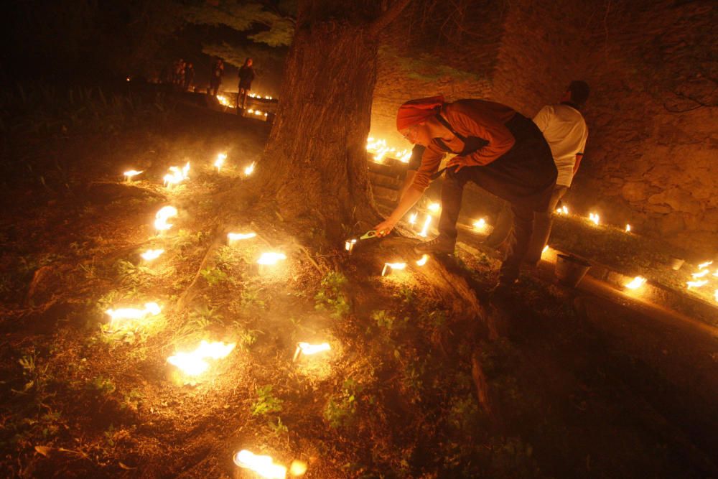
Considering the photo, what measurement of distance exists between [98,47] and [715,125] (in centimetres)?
1772

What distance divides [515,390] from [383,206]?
4817 mm

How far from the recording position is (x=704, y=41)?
8.69 metres

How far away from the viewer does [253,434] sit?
2490 mm

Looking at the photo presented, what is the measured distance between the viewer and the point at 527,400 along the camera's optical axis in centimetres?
295

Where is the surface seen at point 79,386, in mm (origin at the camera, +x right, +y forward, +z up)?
(-2122, 2561, -1112)

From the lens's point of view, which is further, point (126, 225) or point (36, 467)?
point (126, 225)

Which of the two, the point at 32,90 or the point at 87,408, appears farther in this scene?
the point at 32,90

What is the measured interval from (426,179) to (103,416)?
11.4 feet

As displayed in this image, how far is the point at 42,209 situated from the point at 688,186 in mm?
14212

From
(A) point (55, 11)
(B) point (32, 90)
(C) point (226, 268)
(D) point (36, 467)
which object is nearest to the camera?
(D) point (36, 467)

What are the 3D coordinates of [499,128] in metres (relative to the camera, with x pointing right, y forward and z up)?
(1.38, 3.33, 1.10)

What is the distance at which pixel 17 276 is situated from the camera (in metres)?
3.51

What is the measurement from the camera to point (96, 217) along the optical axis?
4.84 meters

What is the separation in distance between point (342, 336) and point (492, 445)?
5.04 ft

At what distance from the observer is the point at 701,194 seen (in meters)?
9.04

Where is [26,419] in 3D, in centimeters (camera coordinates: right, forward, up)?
(-220, 223, -119)

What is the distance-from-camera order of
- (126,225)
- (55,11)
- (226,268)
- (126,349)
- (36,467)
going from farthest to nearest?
(55,11) → (126,225) → (226,268) → (126,349) → (36,467)

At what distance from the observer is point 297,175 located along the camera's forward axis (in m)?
4.71

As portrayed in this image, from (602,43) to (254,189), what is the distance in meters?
12.2

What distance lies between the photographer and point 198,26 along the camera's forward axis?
25250 millimetres

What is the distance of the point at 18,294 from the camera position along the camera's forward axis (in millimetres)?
3336

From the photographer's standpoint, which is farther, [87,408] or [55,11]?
[55,11]
